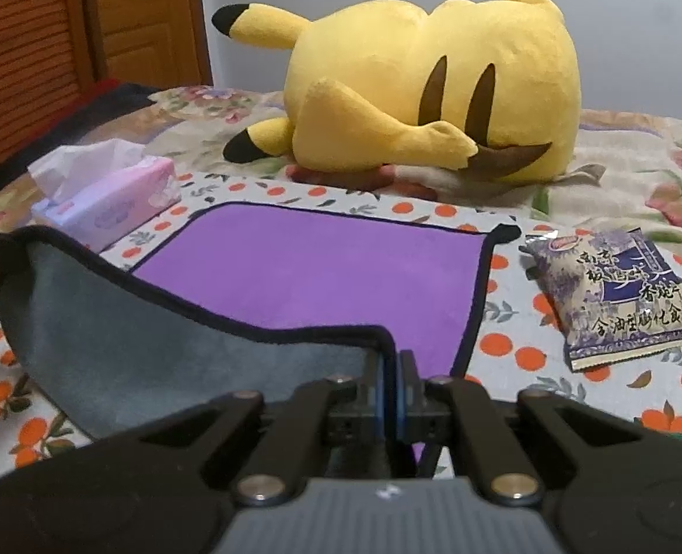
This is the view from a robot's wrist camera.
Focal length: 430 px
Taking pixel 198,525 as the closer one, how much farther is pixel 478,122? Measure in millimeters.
388
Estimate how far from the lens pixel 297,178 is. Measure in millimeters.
560
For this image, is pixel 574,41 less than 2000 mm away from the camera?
Yep.
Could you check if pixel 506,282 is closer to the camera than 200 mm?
Nope.
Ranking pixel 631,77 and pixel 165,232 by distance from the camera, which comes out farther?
pixel 631,77
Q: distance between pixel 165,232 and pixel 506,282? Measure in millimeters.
340
